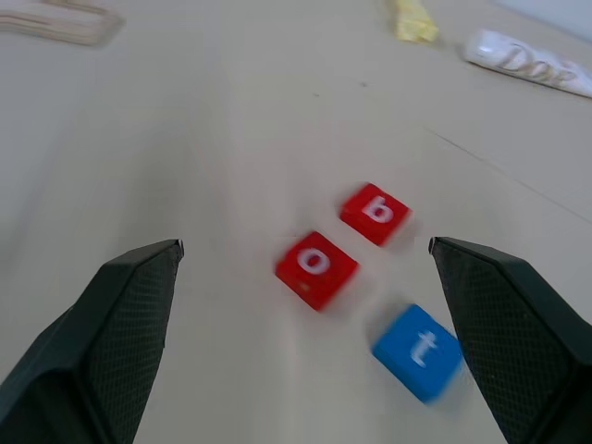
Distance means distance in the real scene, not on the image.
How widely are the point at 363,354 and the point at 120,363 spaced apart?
119mm

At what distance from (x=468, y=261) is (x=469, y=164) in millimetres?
193

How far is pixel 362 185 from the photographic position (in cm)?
22.6

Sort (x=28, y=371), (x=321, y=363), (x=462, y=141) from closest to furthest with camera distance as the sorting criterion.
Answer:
(x=28, y=371) < (x=321, y=363) < (x=462, y=141)

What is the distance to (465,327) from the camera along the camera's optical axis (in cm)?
8.6

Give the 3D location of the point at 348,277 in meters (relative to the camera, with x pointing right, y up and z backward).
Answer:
(0.027, -0.027, -0.175)

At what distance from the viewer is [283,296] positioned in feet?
0.567

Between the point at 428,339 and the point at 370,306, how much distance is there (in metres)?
0.030

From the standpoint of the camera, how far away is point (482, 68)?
1.139 feet

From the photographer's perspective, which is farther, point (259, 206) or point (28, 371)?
point (259, 206)

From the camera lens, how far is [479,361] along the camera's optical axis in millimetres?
79

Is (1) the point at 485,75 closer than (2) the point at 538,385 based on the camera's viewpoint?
No

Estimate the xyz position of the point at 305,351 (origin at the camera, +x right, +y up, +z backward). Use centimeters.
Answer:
(0.6, -5.6, -15.8)

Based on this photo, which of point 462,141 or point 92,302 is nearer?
point 92,302

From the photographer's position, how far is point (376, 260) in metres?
0.193

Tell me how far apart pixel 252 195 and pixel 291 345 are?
0.088 metres

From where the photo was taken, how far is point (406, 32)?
37.0cm

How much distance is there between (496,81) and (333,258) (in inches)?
10.73

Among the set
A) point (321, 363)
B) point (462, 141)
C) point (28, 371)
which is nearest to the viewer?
point (28, 371)

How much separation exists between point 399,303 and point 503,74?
0.290 meters

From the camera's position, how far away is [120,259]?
79 millimetres

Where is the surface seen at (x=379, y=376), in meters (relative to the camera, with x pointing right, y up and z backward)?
(0.038, -0.066, -0.155)

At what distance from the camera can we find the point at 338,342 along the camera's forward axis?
0.163m
